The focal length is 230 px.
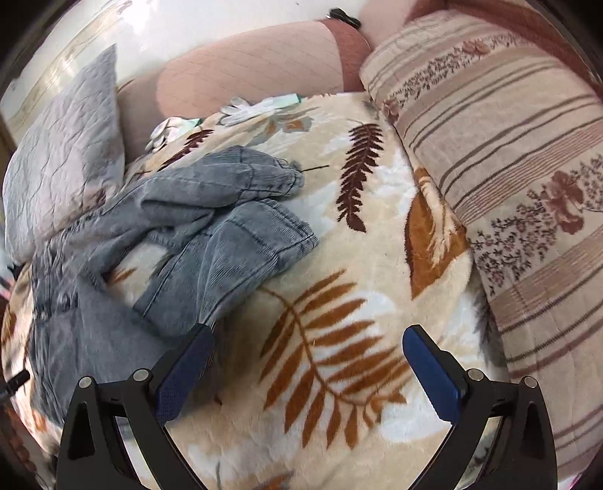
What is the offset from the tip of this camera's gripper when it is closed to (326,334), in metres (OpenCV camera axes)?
(0.017, 0.026, 0.053)

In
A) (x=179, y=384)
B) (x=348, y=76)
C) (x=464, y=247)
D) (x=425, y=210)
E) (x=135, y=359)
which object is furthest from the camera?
(x=348, y=76)

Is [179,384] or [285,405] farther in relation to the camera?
[285,405]

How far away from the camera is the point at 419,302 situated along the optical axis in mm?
182

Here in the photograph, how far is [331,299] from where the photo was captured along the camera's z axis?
198mm

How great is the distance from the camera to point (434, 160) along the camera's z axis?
0.22 meters

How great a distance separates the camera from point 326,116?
37.7cm

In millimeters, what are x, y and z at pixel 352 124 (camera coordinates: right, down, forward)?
(82, -234, 351)

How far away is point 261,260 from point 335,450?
0.537 ft

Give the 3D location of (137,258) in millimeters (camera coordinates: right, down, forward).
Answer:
(-231, 0, 260)

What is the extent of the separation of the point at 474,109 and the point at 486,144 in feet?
0.19

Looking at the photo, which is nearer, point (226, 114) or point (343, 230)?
point (343, 230)

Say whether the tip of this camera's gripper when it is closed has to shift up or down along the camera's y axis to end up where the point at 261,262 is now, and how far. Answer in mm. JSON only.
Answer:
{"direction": "up", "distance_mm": 33}

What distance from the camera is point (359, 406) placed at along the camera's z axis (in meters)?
0.15

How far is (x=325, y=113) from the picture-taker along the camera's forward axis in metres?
0.39

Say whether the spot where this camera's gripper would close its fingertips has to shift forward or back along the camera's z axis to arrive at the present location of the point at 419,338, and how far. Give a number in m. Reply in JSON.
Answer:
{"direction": "back", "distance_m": 0.036}

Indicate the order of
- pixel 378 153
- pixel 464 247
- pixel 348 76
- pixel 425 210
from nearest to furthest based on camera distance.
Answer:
pixel 464 247 < pixel 425 210 < pixel 378 153 < pixel 348 76

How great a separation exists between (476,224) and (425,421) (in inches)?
6.93

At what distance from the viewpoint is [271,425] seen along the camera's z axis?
14.8 cm

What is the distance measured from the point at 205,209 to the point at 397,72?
37.8 centimetres

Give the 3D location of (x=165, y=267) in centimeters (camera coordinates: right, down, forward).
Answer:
(-16.6, 1.0, 24.2)

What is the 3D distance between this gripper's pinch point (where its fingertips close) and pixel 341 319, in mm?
66

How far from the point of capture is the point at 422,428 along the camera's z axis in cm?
12.8

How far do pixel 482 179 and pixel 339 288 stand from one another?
179mm

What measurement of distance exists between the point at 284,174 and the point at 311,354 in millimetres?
185

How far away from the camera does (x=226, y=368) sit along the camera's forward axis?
6.99 inches
